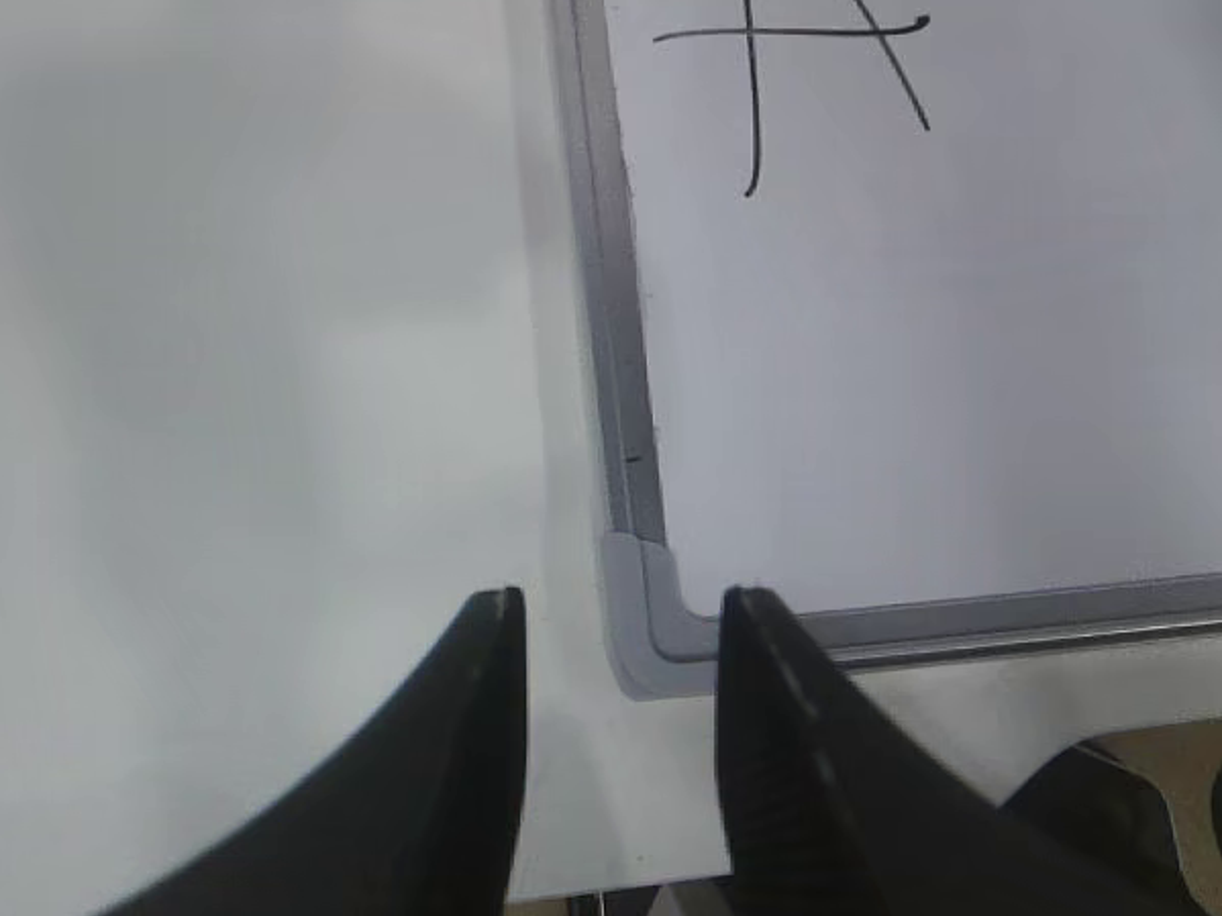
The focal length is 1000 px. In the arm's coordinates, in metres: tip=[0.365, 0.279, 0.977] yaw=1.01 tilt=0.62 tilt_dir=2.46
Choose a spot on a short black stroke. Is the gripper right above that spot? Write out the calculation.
Short black stroke: pixel (874, 31)
Where the gripper would land: (557, 665)
Error right in the picture ≈ 0.123 m
Error up in the picture ≈ 0.246 m
Picture right, in the arm's axes = (cos(yaw), sin(yaw)) = (cos(1.01), sin(1.01)) = (0.532, 0.847)
Picture up, in the arm's axes = (-sin(yaw), cos(yaw)) = (-0.847, 0.532)
Move = error right * picture right + error up * picture up = 0.123 * (0.532, 0.847) + 0.246 * (-0.847, 0.532) = (-0.143, 0.235) m
Goal = tip + move = (0.365, 0.279) + (-0.143, 0.235) = (0.222, 0.514) m
Distance to move = sqrt((-0.143)^2 + 0.235^2) = 0.275 m
Lined up (within 0.02 m)? 0.275 >= 0.02, so no
